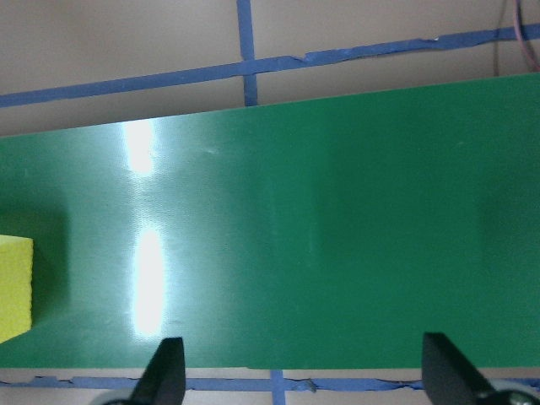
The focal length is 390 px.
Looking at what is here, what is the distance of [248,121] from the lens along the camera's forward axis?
22.0cm

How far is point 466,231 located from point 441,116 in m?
0.06

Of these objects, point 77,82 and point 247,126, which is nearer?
point 247,126

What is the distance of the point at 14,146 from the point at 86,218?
0.217 ft

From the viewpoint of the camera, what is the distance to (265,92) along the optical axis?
11.29 inches

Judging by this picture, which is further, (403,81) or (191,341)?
(403,81)

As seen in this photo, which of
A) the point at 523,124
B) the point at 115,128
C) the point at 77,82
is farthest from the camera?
the point at 77,82

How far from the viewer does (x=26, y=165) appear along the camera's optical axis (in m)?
0.25

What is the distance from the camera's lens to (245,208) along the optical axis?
0.739ft

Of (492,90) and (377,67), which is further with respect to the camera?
(377,67)

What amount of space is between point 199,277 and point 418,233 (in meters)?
0.13

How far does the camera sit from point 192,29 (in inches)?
11.49

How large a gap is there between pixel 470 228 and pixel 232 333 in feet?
0.48

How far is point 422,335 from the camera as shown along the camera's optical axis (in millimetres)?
212

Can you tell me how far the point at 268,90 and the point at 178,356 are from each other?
20.4 centimetres

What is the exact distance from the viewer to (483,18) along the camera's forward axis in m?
0.26

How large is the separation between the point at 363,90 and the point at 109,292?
21.6 cm

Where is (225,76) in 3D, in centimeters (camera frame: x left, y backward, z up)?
(3.6, -29.0, 9.3)

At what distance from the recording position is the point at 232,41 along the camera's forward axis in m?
0.29

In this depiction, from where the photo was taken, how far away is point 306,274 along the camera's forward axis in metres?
0.22

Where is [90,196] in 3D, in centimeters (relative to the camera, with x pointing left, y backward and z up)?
(11.3, -24.1, 0.4)

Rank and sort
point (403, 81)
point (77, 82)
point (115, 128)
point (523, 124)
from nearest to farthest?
1. point (523, 124)
2. point (115, 128)
3. point (403, 81)
4. point (77, 82)

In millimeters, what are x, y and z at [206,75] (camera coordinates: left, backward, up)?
(50, -292, 95)
